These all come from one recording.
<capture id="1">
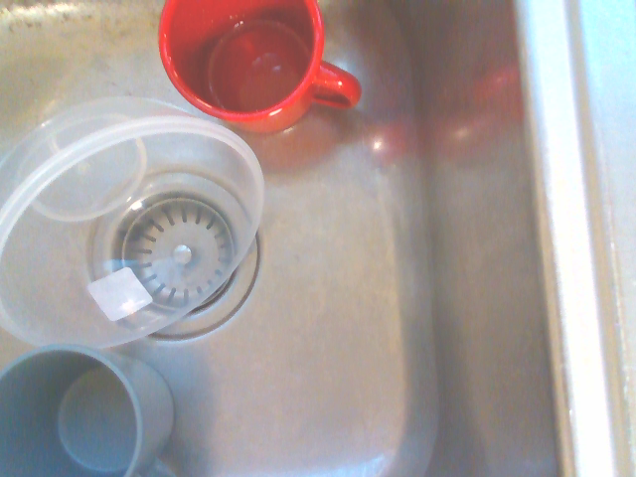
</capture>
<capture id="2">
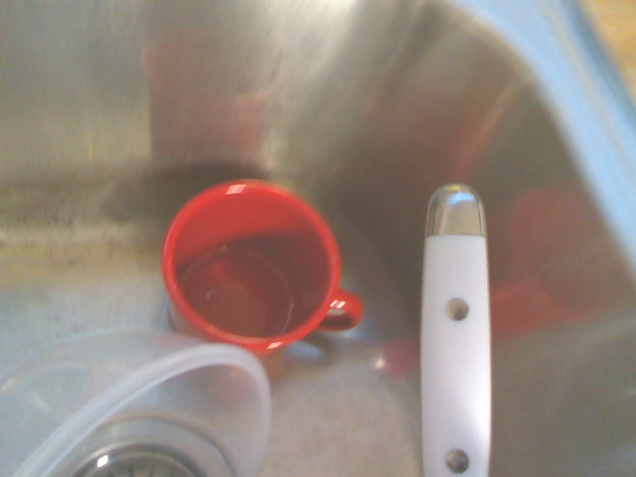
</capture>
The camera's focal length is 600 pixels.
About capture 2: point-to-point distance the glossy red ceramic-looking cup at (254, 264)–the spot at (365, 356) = 10 centimeters.
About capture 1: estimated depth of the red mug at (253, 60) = 42 centimeters.
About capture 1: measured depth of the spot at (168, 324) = 42 centimeters.
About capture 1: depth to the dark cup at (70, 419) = 41 centimeters.
